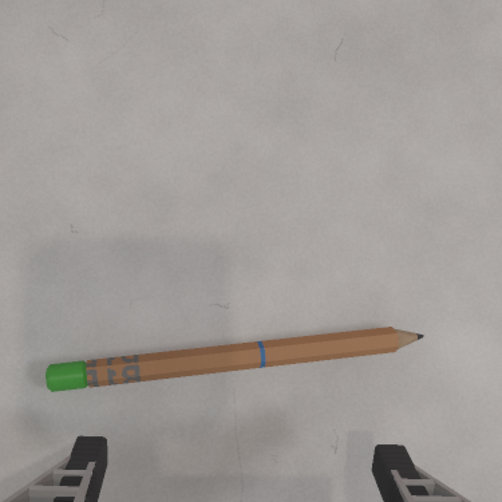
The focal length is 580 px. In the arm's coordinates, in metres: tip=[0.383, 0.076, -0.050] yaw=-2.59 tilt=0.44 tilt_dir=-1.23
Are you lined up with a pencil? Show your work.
Pencil: pixel (225, 358)
Where the gripper would land: (229, 437)
Error right in the picture ≈ -0.003 m
Error up in the picture ≈ 0.024 m
Picture right, in the arm's axes = (cos(yaw), sin(yaw)) = (cos(-2.59), sin(-2.59)) = (-0.852, -0.524)
Picture up, in the arm's axes = (-sin(yaw), cos(yaw)) = (0.524, -0.852)
Move = error right * picture right + error up * picture up = -0.003 * (-0.852, -0.524) + 0.024 * (0.524, -0.852) = (0.015, -0.019) m
Target = tip + move = (0.383, 0.076) + (0.015, -0.019) = (0.398, 0.057) m
Length of the move = sqrt(0.015^2 + (-0.019)^2) = 0.024 m
Lined up (within 0.02 m)? 0.024 >= 0.02, so no
